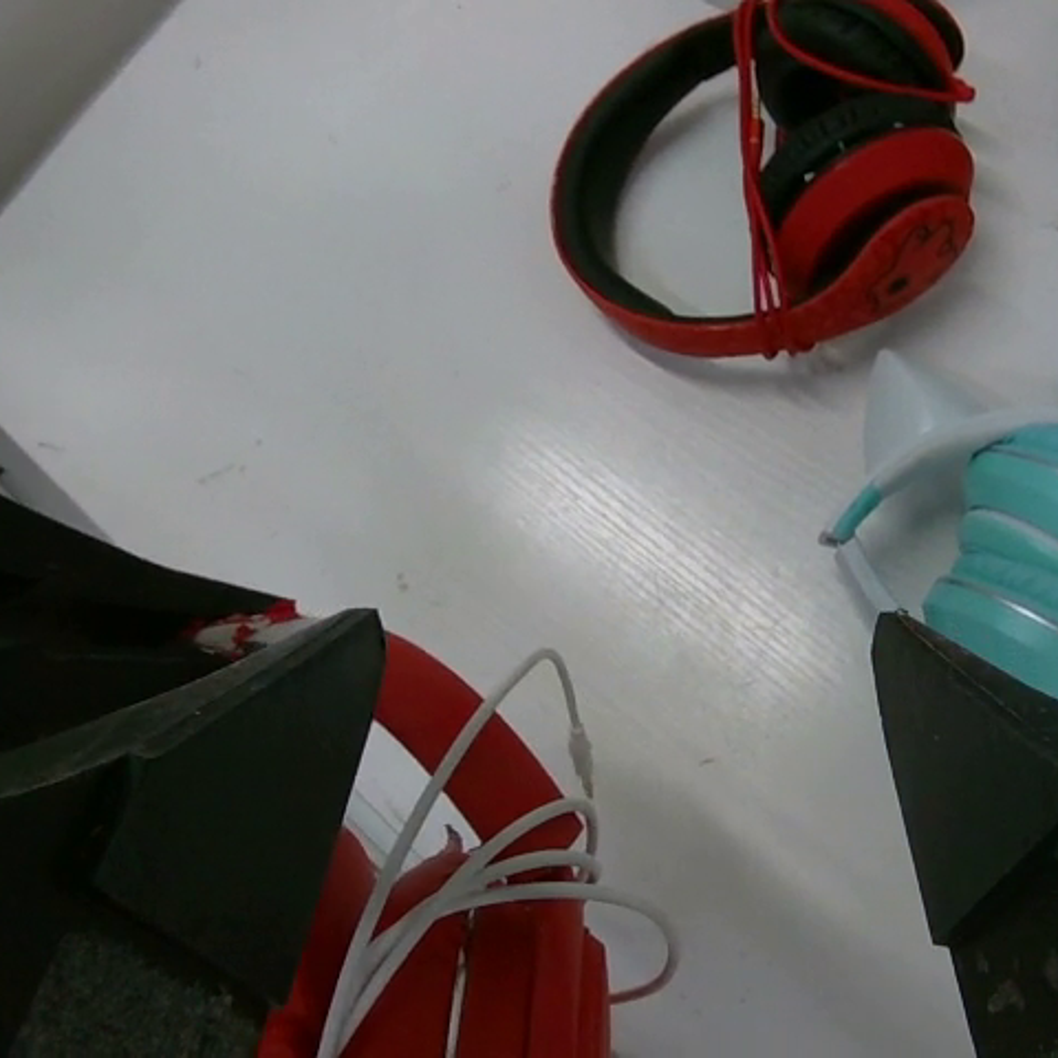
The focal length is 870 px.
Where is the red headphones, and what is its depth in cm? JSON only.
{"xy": [860, 197], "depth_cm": 31.4}
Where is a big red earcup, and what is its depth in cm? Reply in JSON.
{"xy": [884, 153], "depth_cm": 31.0}
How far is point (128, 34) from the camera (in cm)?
57.8
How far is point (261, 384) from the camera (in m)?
0.453
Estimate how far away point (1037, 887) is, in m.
0.086
